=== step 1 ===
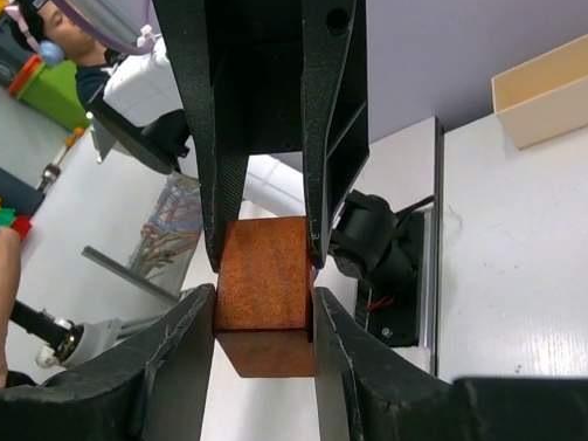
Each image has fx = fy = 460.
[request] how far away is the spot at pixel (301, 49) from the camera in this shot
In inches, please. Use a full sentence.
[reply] The depth of the spot at pixel (301, 49) is 6.8 in.
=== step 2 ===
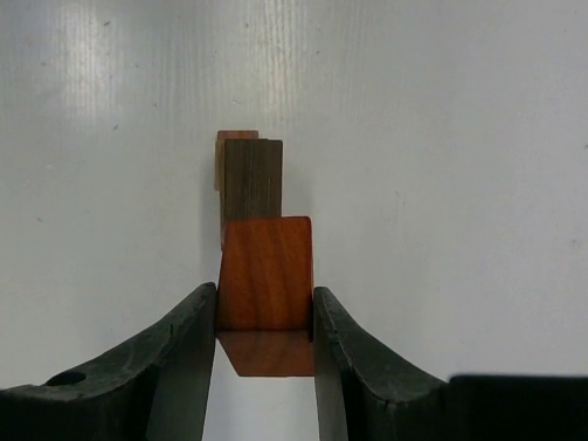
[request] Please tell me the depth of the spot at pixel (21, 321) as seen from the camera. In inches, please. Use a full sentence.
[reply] Seen from the camera, the spot at pixel (21, 321) lies at a depth of 13.4 in.
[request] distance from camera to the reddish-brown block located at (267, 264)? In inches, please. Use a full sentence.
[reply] From the viewpoint of this photo, the reddish-brown block located at (267, 264) is 5.7 in away.
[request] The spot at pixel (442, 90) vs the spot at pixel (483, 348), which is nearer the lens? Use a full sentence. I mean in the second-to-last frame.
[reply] Looking at the spot at pixel (442, 90) and the spot at pixel (483, 348), what sits nearer the lens is the spot at pixel (483, 348).
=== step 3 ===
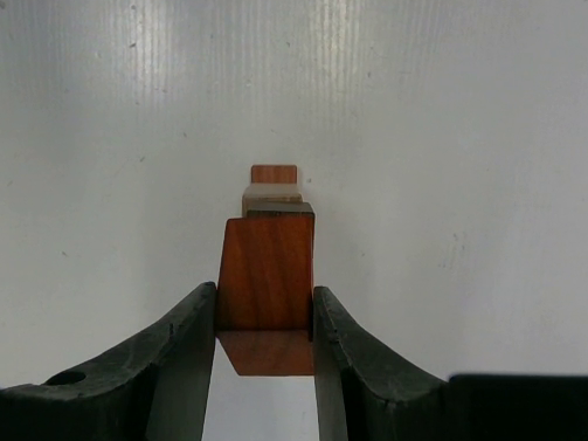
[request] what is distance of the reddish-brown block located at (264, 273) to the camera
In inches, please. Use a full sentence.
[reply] The camera is separated from the reddish-brown block located at (264, 273) by 5.6 in.
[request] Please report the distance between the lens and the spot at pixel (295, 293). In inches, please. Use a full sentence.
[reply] In this image, the depth of the spot at pixel (295, 293) is roughly 5.5 in.
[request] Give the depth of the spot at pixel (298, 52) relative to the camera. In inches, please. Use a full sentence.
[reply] In this image, the depth of the spot at pixel (298, 52) is roughly 11.7 in.
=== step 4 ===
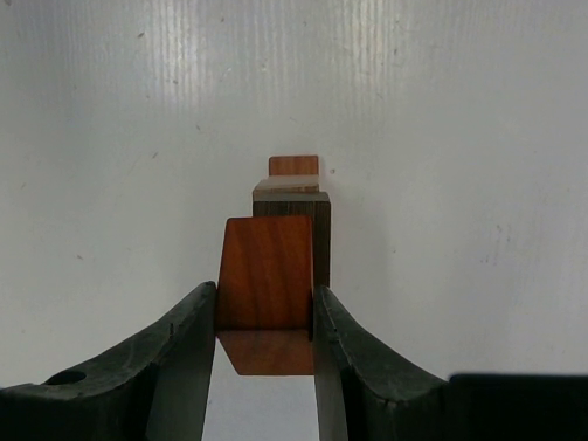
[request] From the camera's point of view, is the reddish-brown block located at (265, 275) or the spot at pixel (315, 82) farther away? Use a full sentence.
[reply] For the spot at pixel (315, 82) versus the reddish-brown block located at (265, 275), the deeper object is the spot at pixel (315, 82).
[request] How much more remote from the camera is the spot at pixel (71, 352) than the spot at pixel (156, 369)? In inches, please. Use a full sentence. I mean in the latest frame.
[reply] The camera's distance to the spot at pixel (71, 352) is greater than its distance to the spot at pixel (156, 369) by 9.6 in.
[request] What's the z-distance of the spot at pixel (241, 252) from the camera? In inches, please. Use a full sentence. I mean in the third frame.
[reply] Relative to the camera, the spot at pixel (241, 252) sits at a depth of 5.8 in.
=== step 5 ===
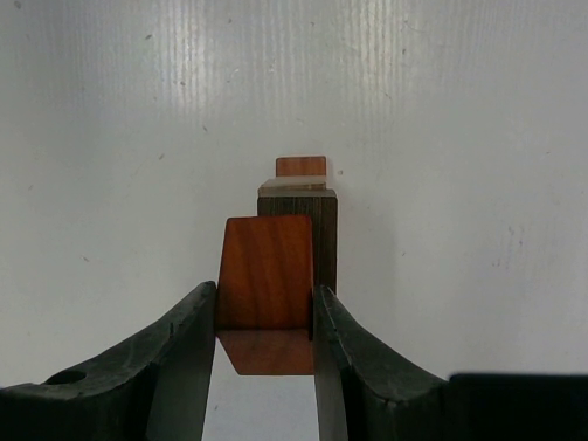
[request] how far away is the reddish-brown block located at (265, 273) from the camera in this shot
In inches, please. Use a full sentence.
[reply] The depth at the reddish-brown block located at (265, 273) is 5.7 in.
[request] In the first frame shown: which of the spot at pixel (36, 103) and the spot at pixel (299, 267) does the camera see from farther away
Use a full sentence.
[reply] Checking the spot at pixel (36, 103) against the spot at pixel (299, 267), the farther from the camera turns out to be the spot at pixel (36, 103).
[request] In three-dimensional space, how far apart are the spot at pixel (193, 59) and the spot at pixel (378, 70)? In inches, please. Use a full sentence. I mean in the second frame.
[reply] The segment joining the spot at pixel (193, 59) and the spot at pixel (378, 70) has a length of 5.5 in.
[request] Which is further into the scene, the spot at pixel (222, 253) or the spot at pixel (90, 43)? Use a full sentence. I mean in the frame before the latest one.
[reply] Comparing the spot at pixel (90, 43) and the spot at pixel (222, 253), the more distant object is the spot at pixel (90, 43).
